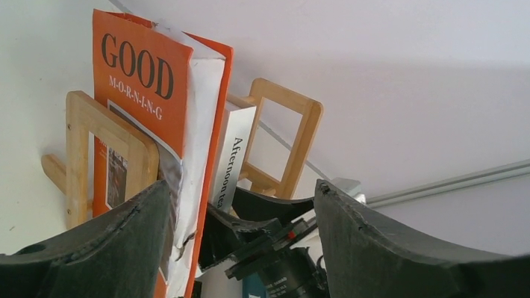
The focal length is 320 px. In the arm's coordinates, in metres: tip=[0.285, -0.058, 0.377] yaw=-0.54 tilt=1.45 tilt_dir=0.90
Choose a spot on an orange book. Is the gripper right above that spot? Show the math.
Orange book: pixel (160, 66)
Where the gripper would land: (23, 273)
Error right in the image ≈ -0.010 m, after correcting for the viewing angle (in raw pixels, the point is right of the landing spot)
Error up in the image ≈ 0.127 m
Image right, in the arm's axes = (cos(yaw), sin(yaw)) = (cos(-0.54), sin(-0.54)) = (0.858, -0.514)
Image up, in the arm's axes = (-sin(yaw), cos(yaw)) = (0.514, 0.858)
Move = error right × image right + error up × image up = -0.010 × (0.858, -0.514) + 0.127 × (0.514, 0.858) = (0.057, 0.114) m
Target = tip + move = (0.285, -0.058) + (0.057, 0.114) = (0.342, 0.056) m
Distance to move = √(0.057² + 0.114²) = 0.127 m
Lined up (within 0.02 m)? 0.127 ≥ 0.02, so no
